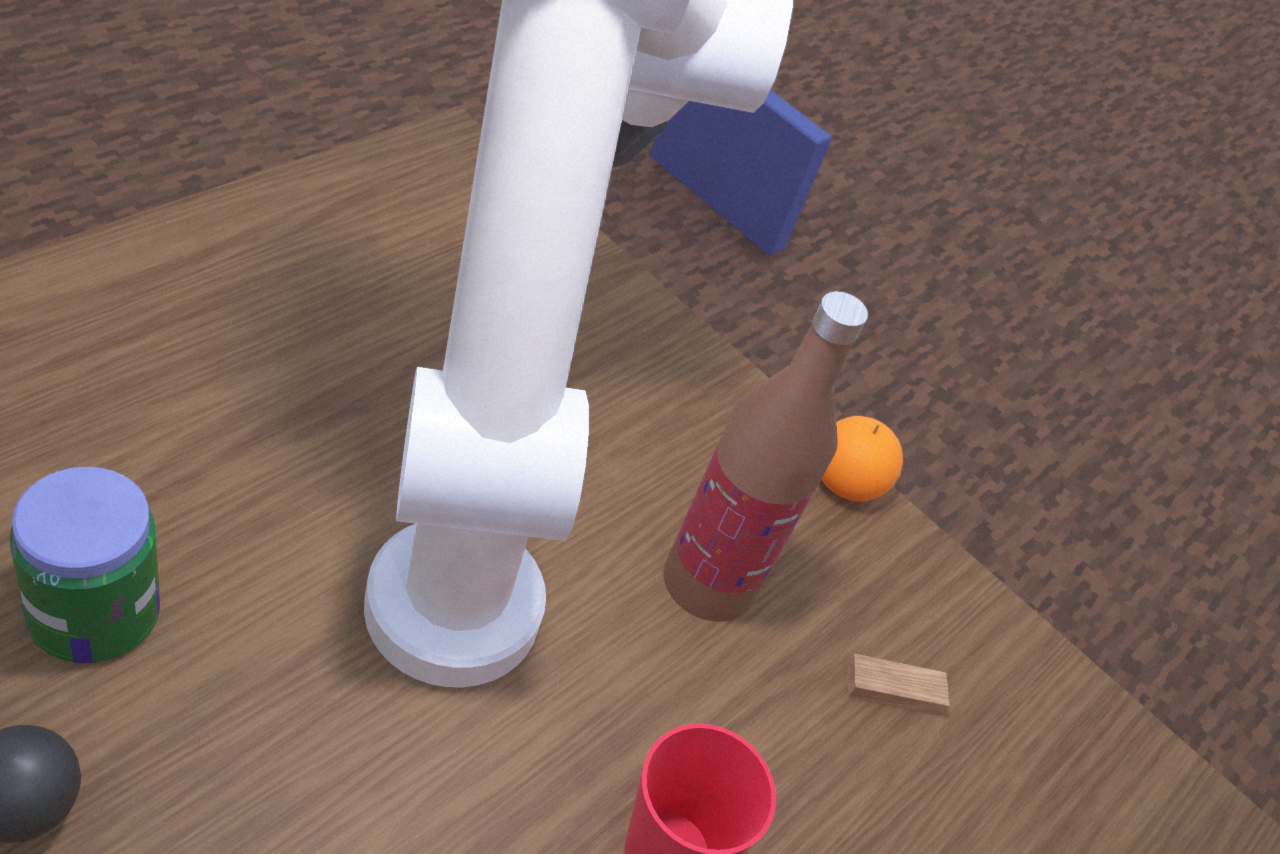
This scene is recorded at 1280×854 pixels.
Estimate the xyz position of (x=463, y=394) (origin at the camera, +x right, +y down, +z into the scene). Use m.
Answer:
(-0.103, -0.019, 0.749)

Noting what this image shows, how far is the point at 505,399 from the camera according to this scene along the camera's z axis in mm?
744

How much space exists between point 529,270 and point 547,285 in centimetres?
1.4

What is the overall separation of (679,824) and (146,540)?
0.395 m

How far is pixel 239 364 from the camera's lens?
1.039 meters

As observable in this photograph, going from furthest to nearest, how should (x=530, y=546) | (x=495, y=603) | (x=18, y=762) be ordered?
1. (x=530, y=546)
2. (x=495, y=603)
3. (x=18, y=762)

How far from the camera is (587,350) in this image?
1.147 meters

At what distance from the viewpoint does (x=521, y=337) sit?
726 mm

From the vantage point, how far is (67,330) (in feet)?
3.345

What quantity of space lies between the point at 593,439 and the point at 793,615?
0.732ft

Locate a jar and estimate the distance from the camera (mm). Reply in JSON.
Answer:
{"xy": [86, 564], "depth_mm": 764}

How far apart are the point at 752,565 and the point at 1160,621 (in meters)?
1.722

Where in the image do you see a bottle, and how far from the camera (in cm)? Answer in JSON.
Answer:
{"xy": [763, 472], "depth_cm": 85.7}

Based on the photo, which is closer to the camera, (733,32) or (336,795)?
(733,32)

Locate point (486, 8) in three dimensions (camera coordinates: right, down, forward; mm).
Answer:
(-384, -1047, 3198)

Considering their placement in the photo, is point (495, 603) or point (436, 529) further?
point (495, 603)

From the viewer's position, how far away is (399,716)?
34.28 inches

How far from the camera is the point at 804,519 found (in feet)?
3.533

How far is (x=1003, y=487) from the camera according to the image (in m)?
2.518
